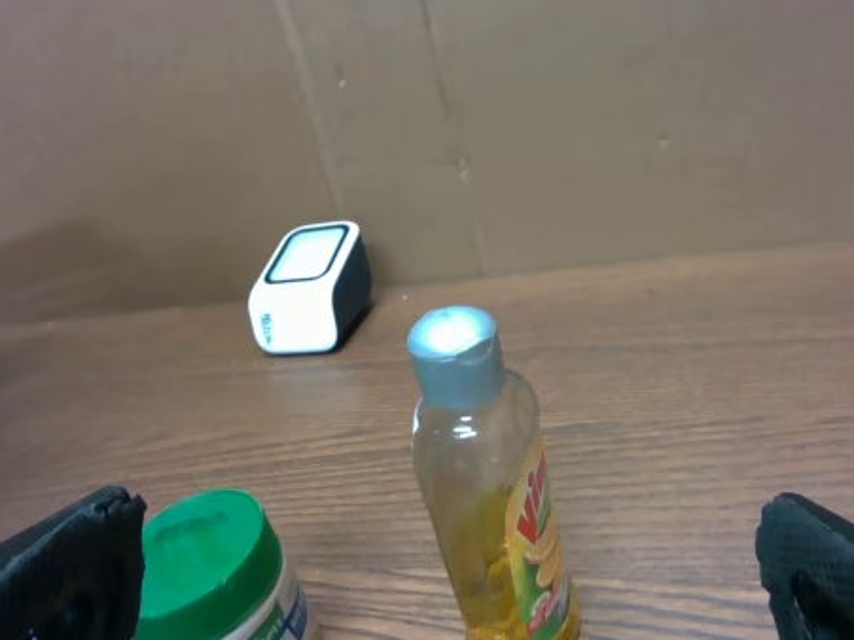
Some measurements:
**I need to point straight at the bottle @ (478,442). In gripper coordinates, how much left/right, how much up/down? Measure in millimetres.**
4 mm right, 62 mm down

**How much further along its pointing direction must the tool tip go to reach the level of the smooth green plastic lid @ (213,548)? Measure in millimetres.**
roughly 114 mm

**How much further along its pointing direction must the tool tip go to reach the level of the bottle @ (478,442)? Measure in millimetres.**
roughly 99 mm

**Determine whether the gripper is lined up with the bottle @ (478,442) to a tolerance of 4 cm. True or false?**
false

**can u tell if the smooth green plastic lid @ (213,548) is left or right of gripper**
left

